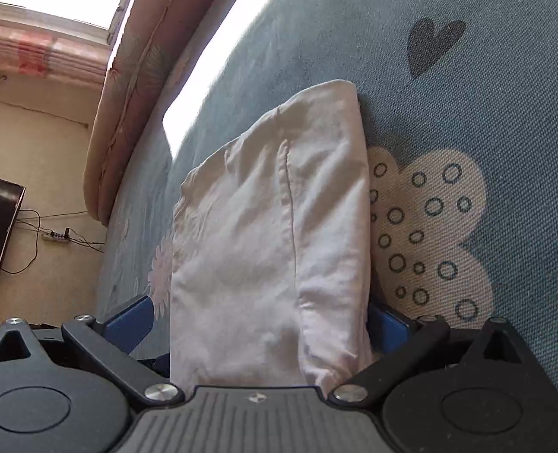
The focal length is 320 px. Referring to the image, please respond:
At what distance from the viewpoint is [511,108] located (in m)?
0.094

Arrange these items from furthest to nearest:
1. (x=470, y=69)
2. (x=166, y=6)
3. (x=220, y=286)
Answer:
(x=166, y=6)
(x=220, y=286)
(x=470, y=69)

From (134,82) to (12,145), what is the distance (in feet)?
5.955

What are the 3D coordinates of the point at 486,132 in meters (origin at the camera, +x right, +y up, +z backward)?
(0.082, 0.036, -0.104)

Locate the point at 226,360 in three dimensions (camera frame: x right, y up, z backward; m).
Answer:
(-0.031, -0.081, -0.180)

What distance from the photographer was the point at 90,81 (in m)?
2.199

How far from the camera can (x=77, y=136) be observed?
7.369 feet

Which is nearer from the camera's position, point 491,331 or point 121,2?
point 491,331

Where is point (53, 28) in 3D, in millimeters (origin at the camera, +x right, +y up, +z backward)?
(-1834, 1660, -1792)

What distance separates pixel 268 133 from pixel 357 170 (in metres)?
0.085

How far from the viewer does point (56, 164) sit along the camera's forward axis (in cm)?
202.2

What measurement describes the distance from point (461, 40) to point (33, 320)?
7.057ft

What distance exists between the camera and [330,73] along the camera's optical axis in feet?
0.658

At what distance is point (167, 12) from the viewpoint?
75.1cm

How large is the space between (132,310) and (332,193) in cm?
10.2

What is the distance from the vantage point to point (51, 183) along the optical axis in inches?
76.12

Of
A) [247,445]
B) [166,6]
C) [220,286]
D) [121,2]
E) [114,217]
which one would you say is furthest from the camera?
[121,2]

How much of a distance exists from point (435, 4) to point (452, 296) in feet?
0.489

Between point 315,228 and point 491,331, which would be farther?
point 315,228

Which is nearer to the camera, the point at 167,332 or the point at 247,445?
the point at 247,445

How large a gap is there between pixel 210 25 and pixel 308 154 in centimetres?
62.9

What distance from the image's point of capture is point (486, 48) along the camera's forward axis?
0.103 metres

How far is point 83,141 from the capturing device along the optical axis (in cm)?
225.9
